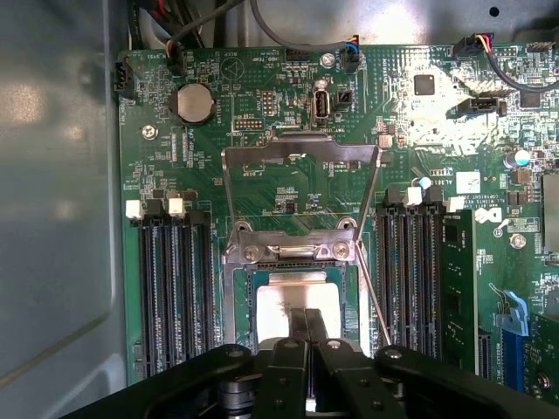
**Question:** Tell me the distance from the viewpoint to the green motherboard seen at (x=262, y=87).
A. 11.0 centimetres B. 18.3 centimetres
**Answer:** B

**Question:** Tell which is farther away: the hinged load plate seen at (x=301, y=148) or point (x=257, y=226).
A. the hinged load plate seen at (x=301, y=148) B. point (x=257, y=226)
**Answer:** B

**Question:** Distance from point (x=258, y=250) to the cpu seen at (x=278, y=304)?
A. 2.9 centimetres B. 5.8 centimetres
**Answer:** A

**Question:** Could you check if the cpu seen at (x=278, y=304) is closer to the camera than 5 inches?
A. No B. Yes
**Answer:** A

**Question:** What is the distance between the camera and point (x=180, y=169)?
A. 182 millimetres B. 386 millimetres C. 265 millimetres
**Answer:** A

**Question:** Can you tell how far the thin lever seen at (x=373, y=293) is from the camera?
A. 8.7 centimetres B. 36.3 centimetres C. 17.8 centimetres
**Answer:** C

